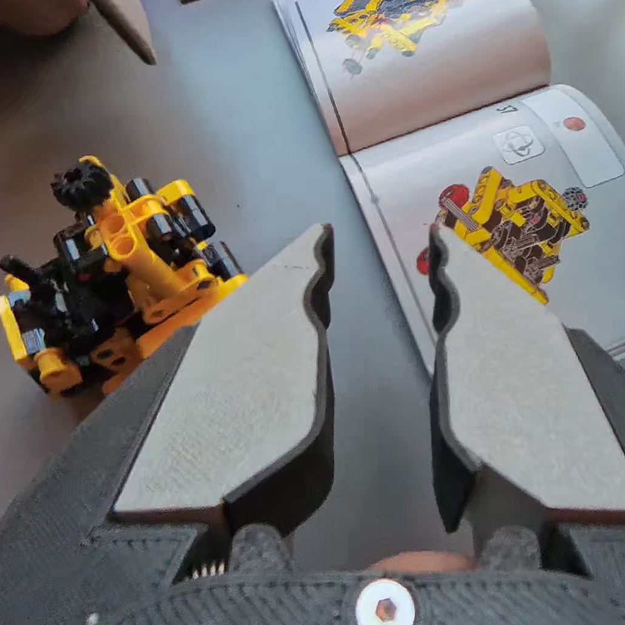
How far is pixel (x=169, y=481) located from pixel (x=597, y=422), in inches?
2.5 in.
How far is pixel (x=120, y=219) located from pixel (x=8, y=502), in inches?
4.2 in.
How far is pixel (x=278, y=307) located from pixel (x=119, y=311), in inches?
3.0 in.
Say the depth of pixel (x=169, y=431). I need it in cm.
7.9 cm.
